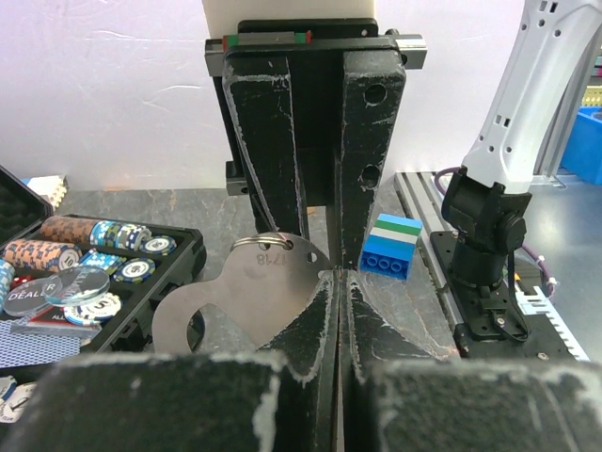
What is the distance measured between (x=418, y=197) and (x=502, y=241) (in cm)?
28.2

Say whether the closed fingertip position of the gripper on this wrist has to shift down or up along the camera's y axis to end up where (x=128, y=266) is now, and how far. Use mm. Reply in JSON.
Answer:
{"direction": "down", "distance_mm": 25}

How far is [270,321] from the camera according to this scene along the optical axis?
160 millimetres

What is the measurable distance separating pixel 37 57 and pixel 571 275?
0.84 metres

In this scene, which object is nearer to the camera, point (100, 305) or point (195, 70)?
point (100, 305)

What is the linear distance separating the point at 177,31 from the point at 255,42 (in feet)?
1.89

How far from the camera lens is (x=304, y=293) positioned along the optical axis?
0.16 metres

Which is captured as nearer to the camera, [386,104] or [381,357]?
[381,357]

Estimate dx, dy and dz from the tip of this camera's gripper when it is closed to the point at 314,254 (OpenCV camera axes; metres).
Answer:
(-0.009, -0.008, 0.004)

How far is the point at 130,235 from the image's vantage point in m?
0.50

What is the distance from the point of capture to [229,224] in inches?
25.01

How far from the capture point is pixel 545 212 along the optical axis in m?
0.64

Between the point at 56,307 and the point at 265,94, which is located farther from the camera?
the point at 56,307

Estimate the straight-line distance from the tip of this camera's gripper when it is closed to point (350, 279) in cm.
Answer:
1.4

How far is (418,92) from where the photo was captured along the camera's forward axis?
2.249 ft

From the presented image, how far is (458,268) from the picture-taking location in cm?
48.4

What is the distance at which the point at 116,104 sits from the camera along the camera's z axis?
70.2 cm

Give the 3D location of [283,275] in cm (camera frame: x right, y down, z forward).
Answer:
(-0.6, 1.8, 15.4)

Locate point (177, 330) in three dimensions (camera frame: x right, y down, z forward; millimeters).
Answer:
(-50, 43, 174)

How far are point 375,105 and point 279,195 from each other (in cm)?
4.9

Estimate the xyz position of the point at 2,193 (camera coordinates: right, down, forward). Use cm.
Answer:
(-37.9, -4.1, 56.2)

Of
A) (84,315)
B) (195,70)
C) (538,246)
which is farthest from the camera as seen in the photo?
(195,70)

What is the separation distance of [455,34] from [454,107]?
12.1cm

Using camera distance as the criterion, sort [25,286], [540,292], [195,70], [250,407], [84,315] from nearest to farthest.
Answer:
[250,407] → [84,315] → [25,286] → [540,292] → [195,70]

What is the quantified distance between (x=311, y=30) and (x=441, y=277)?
1.416 feet

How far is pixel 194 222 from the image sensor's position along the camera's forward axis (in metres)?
0.65

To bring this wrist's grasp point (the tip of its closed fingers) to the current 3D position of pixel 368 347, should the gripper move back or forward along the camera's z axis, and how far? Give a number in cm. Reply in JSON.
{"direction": "back", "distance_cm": 6.9}
